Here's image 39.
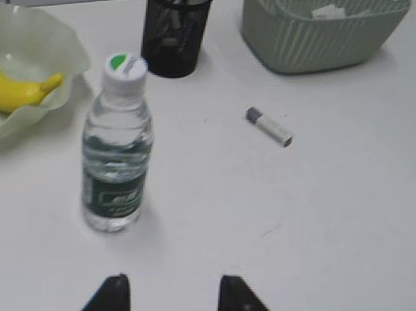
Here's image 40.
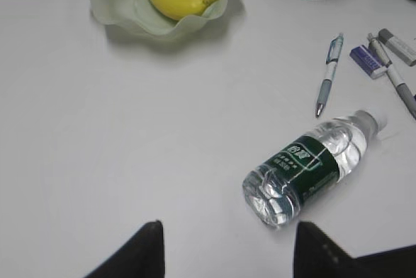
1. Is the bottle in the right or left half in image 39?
Left.
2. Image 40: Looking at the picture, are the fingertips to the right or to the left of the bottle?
Left.
